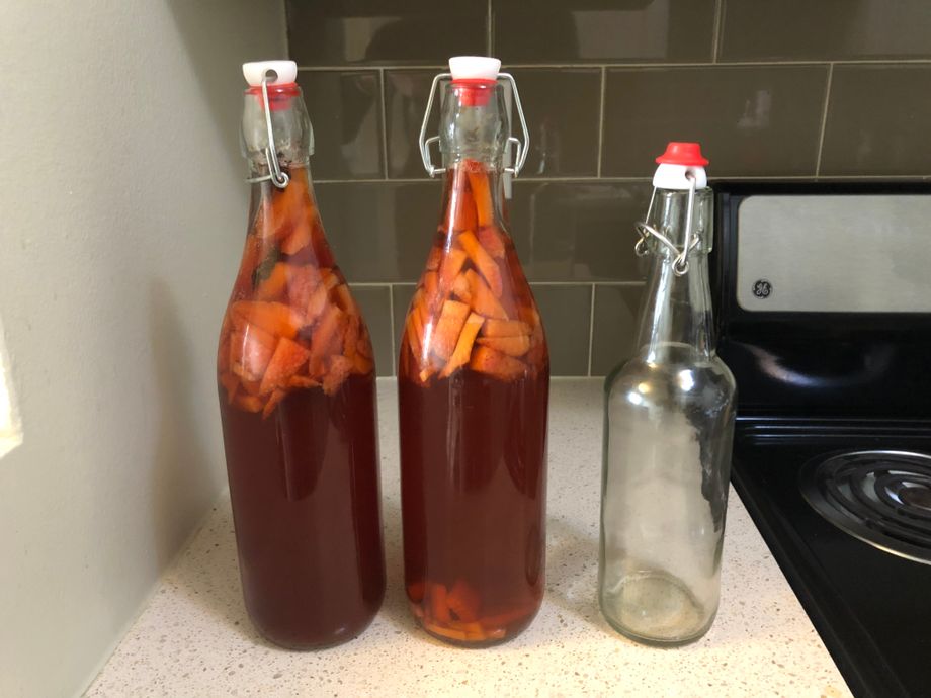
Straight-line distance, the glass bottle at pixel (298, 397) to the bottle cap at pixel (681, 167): 232 mm.
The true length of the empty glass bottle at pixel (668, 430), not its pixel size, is 290 mm.
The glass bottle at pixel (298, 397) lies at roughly 594 mm from the camera.
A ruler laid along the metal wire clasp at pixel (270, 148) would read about 59 mm.
